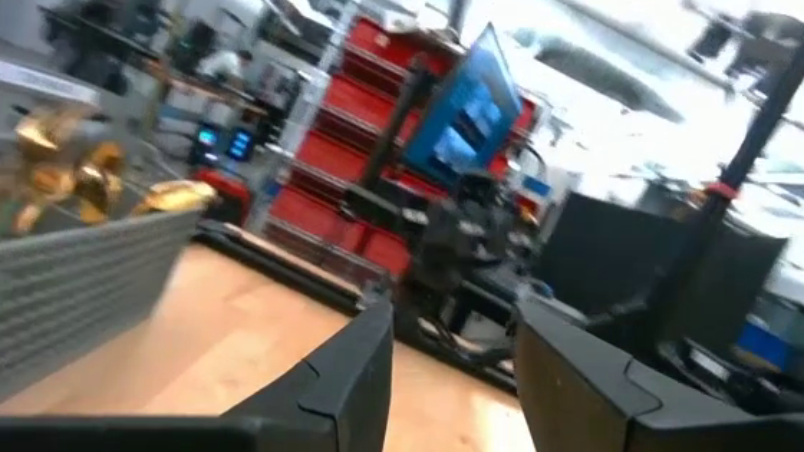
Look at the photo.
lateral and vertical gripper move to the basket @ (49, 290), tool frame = 242 millimetres left and 75 millimetres down.
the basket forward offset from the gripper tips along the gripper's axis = 173 millimetres.
